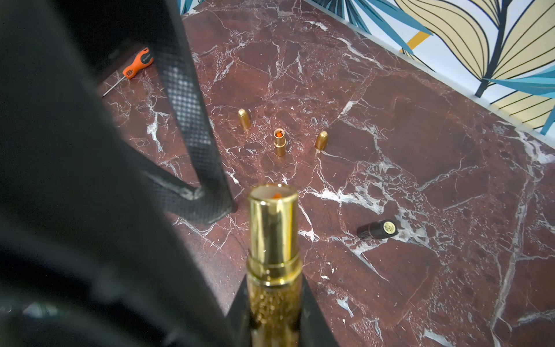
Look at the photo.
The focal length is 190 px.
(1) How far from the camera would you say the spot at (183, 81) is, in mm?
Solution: 62 mm
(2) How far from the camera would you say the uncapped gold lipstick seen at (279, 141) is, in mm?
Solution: 297 mm
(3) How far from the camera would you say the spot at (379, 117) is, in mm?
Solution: 354 mm
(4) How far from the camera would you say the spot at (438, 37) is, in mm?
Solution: 364 mm
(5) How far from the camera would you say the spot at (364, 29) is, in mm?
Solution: 453 mm
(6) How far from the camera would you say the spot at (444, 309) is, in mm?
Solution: 252 mm
